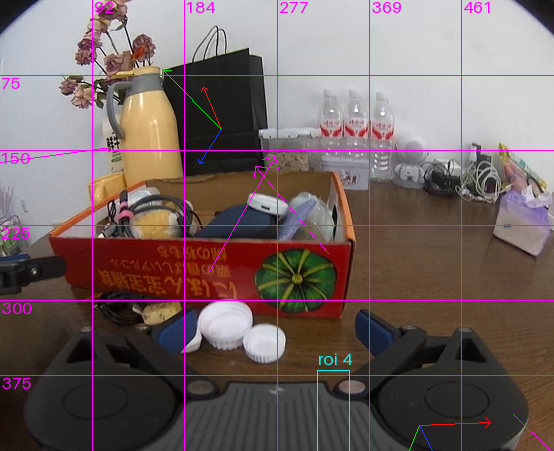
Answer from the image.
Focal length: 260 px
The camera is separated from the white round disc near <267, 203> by 240 mm.
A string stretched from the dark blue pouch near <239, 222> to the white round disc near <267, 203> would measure 35 mm.
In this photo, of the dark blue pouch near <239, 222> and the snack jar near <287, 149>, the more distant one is the snack jar.
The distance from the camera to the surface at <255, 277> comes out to 190 mm.
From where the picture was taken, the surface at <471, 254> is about 277 mm away.
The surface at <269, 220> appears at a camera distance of 223 mm.
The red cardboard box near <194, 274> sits 197 mm from the camera.
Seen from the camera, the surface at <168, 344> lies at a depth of 98 mm.
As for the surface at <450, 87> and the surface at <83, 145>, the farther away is the surface at <83, 145>.
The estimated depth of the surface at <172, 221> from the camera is 271 mm.
